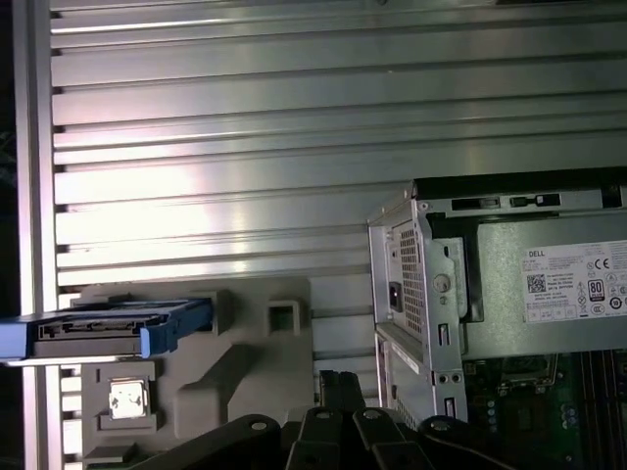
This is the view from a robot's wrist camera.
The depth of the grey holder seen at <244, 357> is 357 mm.
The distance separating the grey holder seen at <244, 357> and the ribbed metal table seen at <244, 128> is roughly 221 mm.
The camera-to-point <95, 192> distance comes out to 379 mm.
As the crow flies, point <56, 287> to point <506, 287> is 391 mm.
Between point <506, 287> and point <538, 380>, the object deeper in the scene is point <538, 380>.
